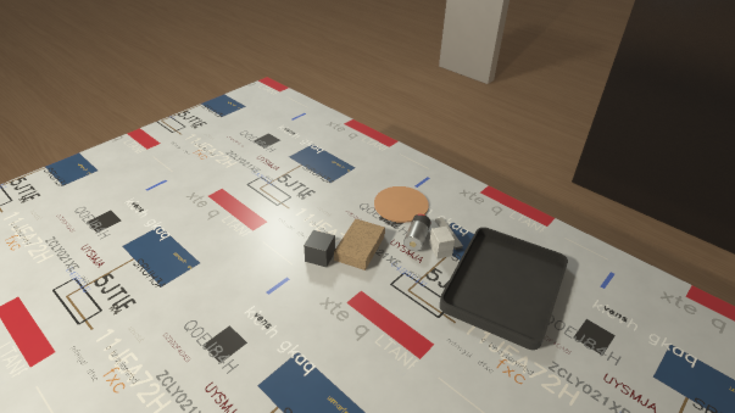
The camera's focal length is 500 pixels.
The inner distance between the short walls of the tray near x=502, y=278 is 7.3 in.
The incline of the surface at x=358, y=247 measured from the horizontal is 0 deg.
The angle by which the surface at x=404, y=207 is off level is 0 deg.
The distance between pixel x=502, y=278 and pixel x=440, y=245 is 4.3 in.
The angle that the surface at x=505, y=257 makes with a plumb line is 90 deg.
